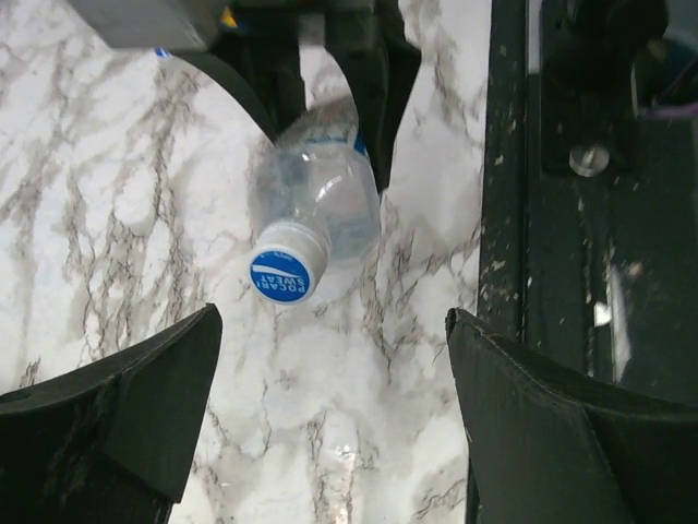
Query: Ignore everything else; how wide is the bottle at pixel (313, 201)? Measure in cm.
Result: 6.3 centimeters or so.
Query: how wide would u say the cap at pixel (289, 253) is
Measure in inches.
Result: Just about 1.1 inches.
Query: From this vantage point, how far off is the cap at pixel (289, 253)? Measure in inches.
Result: I'd say 6.5 inches.
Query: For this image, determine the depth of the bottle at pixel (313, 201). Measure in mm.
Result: It's roughly 187 millimeters from the lens.
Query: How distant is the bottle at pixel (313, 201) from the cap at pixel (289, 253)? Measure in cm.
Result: Straight line: 3.3 centimeters.
